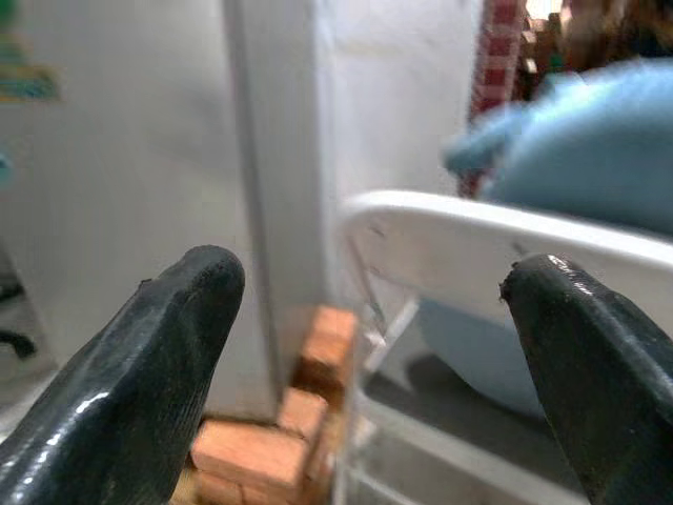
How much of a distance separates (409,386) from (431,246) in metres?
0.281

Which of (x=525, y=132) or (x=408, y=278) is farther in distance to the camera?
(x=408, y=278)

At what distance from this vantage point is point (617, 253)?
0.303 metres

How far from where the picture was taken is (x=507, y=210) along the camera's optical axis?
0.346 meters

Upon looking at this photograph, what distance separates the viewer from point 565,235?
12.54 inches

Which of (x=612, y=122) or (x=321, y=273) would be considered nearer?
(x=612, y=122)

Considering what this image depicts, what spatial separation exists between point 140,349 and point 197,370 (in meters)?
0.020

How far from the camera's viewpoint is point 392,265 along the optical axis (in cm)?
48.8

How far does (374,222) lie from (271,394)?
464 millimetres

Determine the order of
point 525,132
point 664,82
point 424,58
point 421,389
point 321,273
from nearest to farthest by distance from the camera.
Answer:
point 664,82
point 525,132
point 421,389
point 424,58
point 321,273

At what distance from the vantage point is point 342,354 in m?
0.946

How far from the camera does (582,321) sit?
0.073 metres

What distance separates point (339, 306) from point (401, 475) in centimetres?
41.8

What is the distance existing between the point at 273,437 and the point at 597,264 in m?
0.654

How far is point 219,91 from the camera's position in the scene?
498 millimetres

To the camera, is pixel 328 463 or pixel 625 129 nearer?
pixel 625 129

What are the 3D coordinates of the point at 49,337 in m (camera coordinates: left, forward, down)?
(0.548, 0.813, 0.171)

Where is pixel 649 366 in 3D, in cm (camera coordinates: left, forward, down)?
(-4.5, 6.0, 1.7)

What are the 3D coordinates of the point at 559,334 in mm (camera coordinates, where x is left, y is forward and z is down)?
(-42, 79, 16)

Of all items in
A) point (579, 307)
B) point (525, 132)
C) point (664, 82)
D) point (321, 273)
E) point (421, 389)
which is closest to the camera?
point (579, 307)

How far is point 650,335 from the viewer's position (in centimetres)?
6.5

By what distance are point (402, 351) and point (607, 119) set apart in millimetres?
456

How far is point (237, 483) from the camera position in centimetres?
76.8
